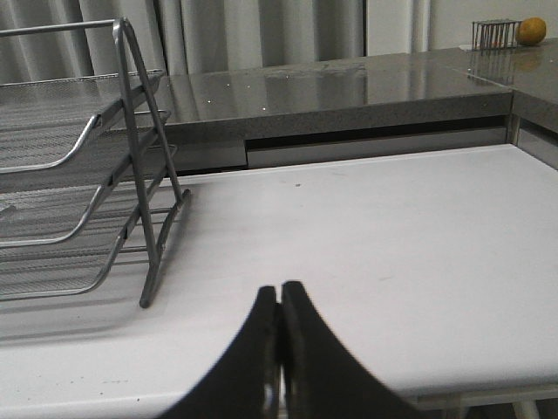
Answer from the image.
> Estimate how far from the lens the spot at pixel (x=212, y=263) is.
about 497 mm
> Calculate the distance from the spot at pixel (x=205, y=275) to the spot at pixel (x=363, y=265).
about 173 mm
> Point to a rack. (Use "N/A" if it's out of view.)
(x=146, y=201)
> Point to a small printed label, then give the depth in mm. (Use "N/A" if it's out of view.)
N/A
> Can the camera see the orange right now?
yes
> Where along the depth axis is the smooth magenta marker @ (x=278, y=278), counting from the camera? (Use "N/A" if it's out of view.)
N/A
